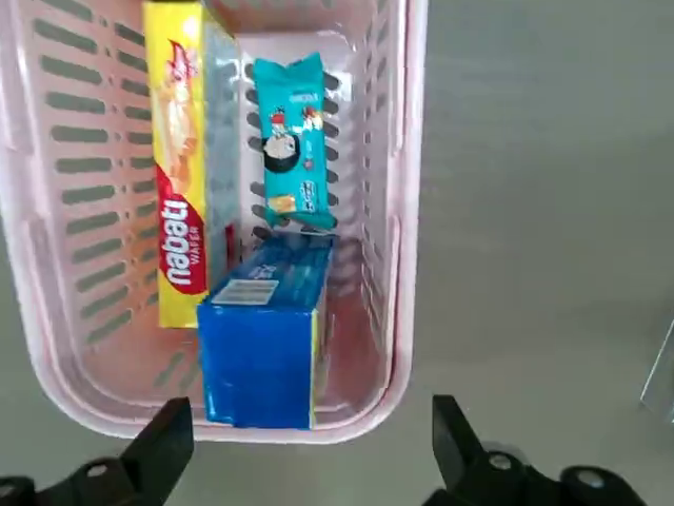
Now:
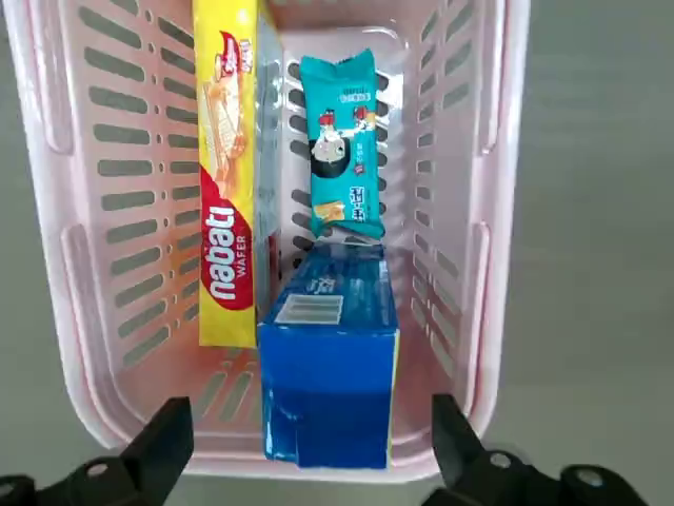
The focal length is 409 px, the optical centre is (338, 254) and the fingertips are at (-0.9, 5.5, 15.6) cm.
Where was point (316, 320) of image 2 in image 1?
[247, 301]
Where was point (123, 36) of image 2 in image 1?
[79, 42]
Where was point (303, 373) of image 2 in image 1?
[235, 348]
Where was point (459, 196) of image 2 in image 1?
[382, 192]
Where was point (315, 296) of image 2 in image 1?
[254, 281]
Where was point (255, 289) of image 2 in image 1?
[209, 275]
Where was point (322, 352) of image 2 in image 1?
[251, 329]
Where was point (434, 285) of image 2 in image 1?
[372, 271]
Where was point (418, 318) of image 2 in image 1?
[364, 301]
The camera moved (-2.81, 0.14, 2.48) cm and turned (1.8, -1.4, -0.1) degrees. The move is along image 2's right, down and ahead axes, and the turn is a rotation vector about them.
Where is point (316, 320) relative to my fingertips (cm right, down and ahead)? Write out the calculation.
In image 1: (247, 301)
Lens distortion: small
Without the rotation = (247, 301) rotated by (-1.8, 1.4, 0.1) degrees = (257, 314)
Shift in x = 257 − 316 = -59 px
Pixels from centre = 257 − 338 = -81 px
Depth = (focal length × move right − pixels from centre × move ahead) ÷ shift = (409 × (-2.81) − (-81) × 2.48) ÷ (-59) = (-1149.29 − (-200.88)) ÷ (-59) = -948.41 ÷ (-59) = 16.1 cm
Right of the camera = (x − centre x) × depth ÷ focal length = (316 − 338) × 16.1 ÷ 409 = -0.9 cm
Down from the camera = (y − centre y) × depth ÷ focal length = (320 − 254) × 16.1 ÷ 409 = 2.6 cm
From the fingertips = (right, down, depth) − fingertips = (-0.9, 2.6, 16.1) − (-0.9, 5.5, 15.6) = (0.0, -2.9, 0.5) cm
If I closed now, would that point be between the fingertips? no
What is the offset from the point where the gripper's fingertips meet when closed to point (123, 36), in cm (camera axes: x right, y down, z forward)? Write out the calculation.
In image 1: (79, 42)
Lens distortion: small
Without the rotation = (79, 42) rotated by (-1.8, 1.4, 0.1) degrees = (97, 61)
Shift in x = 97 − 123 = -26 px
Pixels from centre = 97 − 338 = -241 px
Depth = (focal length × move right − pixels from centre × move ahead) ÷ shift = (409 × (-2.81) − (-241) × 2.48) ÷ (-26) = (-1149.29 − (-597.68)) ÷ (-26) = -551.61 ÷ (-26) = 21.2 cm
Right of the camera ≈ -11.3 cm
Down from the camera ≈ -11.5 cm
From the fingertips = (right, down, depth) − fingertips = (-11.3, -11.5, 21.2) − (-0.9, 5.5, 15.6) = (-10.4, -17.0, 5.6) cm
If I closed now, would that point be between the fingertips? no
